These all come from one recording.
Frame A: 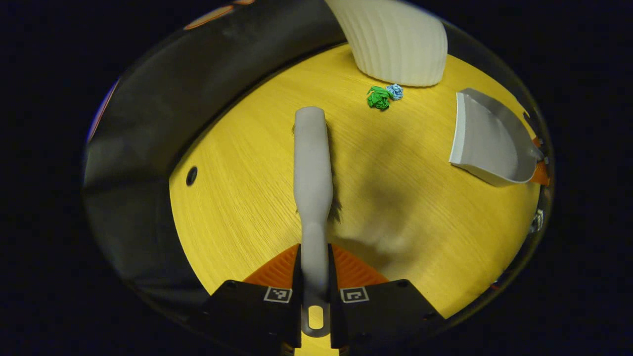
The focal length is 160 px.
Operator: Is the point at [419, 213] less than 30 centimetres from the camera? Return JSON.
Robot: {"value": true}
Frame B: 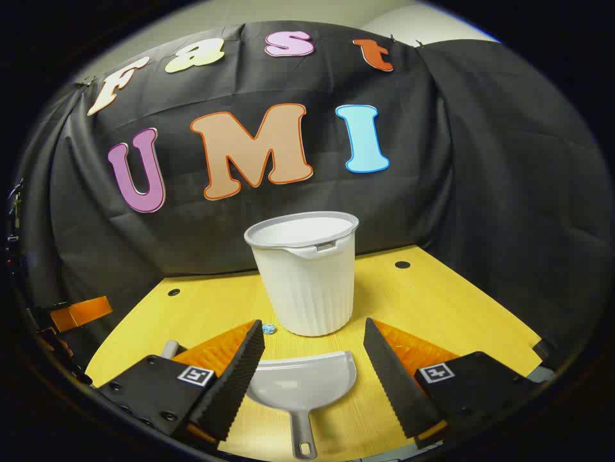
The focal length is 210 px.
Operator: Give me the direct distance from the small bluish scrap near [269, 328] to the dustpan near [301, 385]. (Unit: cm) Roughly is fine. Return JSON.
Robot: {"value_cm": 16}
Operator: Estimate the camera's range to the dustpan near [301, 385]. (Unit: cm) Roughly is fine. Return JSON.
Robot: {"value_cm": 25}
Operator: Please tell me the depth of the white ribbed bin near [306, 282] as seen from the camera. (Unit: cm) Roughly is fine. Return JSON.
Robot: {"value_cm": 31}
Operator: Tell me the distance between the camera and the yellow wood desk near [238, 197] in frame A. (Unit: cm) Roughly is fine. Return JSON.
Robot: {"value_cm": 22}
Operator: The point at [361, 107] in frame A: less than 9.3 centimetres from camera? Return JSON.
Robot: {"value": false}
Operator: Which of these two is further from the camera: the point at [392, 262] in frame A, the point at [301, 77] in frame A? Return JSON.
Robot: {"value": "point at [301, 77] in frame A"}
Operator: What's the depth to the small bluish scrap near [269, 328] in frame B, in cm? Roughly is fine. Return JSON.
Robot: {"value_cm": 39}
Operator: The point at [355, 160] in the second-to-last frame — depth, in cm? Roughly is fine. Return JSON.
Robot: {"value_cm": 18}
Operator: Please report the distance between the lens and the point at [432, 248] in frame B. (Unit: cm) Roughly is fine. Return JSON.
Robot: {"value_cm": 77}
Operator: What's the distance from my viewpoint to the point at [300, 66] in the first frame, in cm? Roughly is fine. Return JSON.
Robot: {"value_cm": 31}
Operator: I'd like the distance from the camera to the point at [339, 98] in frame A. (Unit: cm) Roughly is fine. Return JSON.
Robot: {"value_cm": 23}
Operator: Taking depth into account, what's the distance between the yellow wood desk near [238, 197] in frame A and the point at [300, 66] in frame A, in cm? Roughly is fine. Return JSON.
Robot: {"value_cm": 39}
